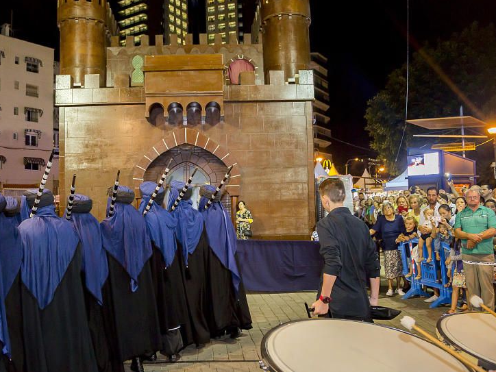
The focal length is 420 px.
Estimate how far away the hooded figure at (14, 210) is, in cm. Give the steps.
Endpoints: (13, 196), (15, 224)
Real size ~ 29.0 cm
Apparent size = sqrt((15 - 13)**2 + (224 - 196)**2) = 28 px
Distance from the camera = focal length * real size / apparent size = 420 * 29.0 / 28 = 435.0 cm
